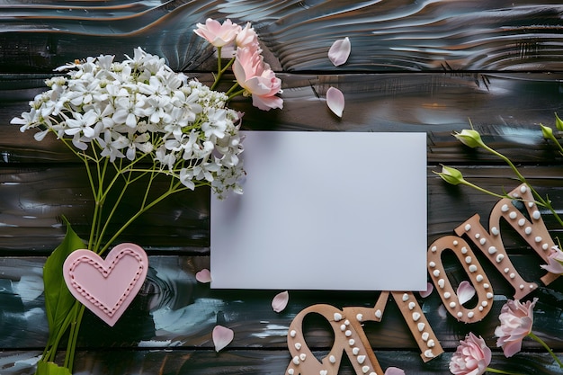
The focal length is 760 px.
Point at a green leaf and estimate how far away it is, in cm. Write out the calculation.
Location: (58, 282)
Endpoints: (51, 338), (67, 221)
Apparent span = √((67 - 51)² + (338 - 221)²) = 118 px
Real span ≈ 8.1 cm
Depth = focal length × real span / apparent span = 760 × 8.1 / 118 = 52.2 cm
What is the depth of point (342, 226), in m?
0.540
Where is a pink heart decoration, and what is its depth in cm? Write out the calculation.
Location: (106, 279)
Endpoints: (68, 289), (147, 268)
Apparent span = √((147 - 68)² + (289 - 268)²) = 82 px
Real span ≈ 5.6 cm
Depth = focal length × real span / apparent span = 760 × 5.6 / 82 = 51.9 cm
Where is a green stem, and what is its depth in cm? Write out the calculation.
Location: (142, 210)
Endpoints: (99, 252), (197, 185)
Apparent span = √((197 - 99)² + (252 - 185)²) = 119 px
Real span ≈ 8.4 cm
Depth = focal length × real span / apparent span = 760 × 8.4 / 119 = 53.6 cm
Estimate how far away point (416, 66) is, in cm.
54.8
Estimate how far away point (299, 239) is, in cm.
54.0
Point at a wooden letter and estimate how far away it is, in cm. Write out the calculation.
Location: (521, 227)
Endpoints: (500, 200), (528, 293)
Apparent span = √((528 - 500)² + (293 - 200)²) = 97 px
Real span ≈ 6.9 cm
Depth = focal length × real span / apparent span = 760 × 6.9 / 97 = 54.1 cm
